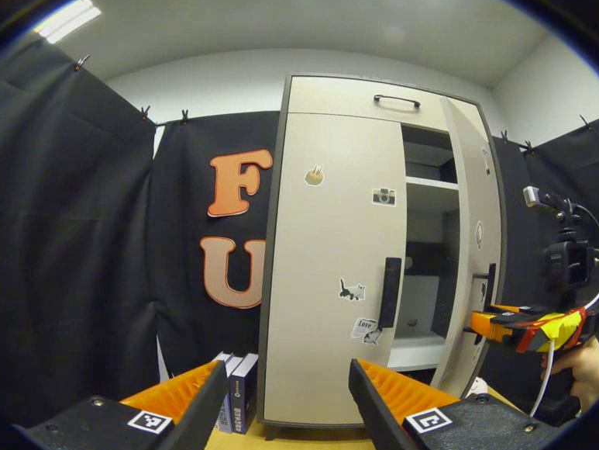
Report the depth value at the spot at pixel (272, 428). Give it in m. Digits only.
0.465
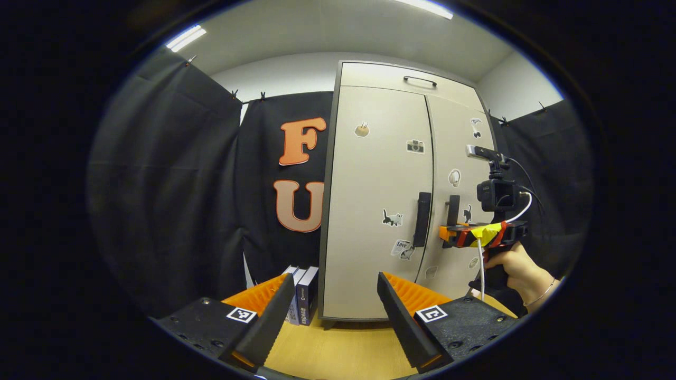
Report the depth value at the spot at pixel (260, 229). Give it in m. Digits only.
0.988
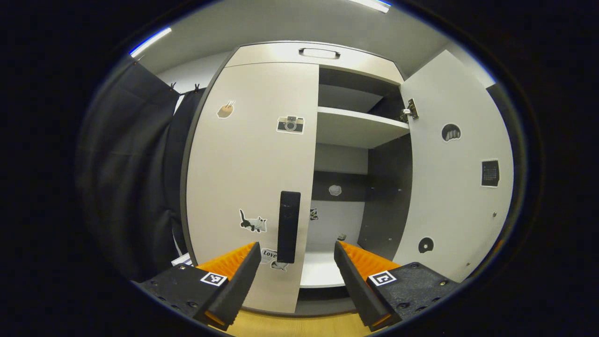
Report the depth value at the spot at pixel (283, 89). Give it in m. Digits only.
0.274
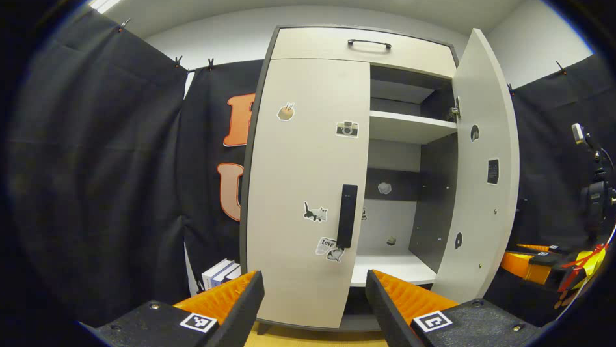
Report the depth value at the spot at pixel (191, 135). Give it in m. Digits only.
1.065
